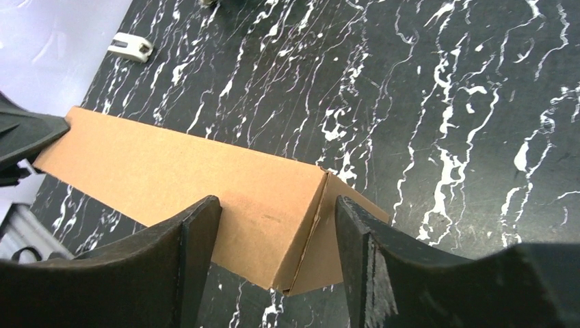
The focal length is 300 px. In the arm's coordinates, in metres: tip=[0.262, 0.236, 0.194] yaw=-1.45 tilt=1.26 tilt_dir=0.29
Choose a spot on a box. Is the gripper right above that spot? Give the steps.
Box: at (146, 167)
Where the gripper would land: (275, 202)
Gap right in the picture ~ -0.086 m
Gap up in the picture ~ 0.029 m
Picture right, in the arm's axes = (cos(yaw), sin(yaw)) = (cos(-1.45), sin(-1.45)) = (0.121, -0.993)
Picture up, in the arm's axes = (-sin(yaw), cos(yaw)) = (0.993, 0.121)
Move = gap right * picture right + gap up * picture up = -0.086 * (0.121, -0.993) + 0.029 * (0.993, 0.121) = (0.018, 0.089) m
New position = tip + move = (0.262, 0.236) + (0.018, 0.089) = (0.280, 0.325) m
Distance to move = sqrt(0.018**2 + 0.089**2) = 0.091 m
Lined up (within 0.02 m)? 0.091 >= 0.02, so no
